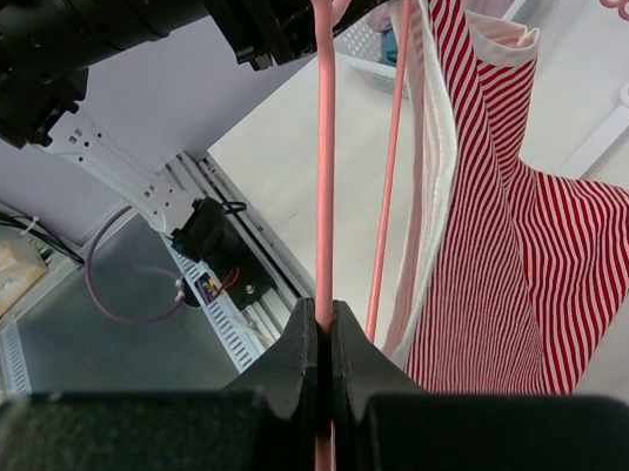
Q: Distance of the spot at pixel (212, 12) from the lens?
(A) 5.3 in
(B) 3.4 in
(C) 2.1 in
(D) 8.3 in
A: (D)
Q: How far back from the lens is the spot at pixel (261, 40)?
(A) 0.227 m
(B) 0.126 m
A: (A)
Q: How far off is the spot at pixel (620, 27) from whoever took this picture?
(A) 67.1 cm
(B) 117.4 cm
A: (A)
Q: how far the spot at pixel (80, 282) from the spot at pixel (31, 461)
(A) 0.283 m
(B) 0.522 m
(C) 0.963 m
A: (C)
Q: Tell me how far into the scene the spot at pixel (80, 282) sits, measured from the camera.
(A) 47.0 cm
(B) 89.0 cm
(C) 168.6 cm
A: (B)
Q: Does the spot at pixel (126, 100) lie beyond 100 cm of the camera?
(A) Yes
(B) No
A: (B)
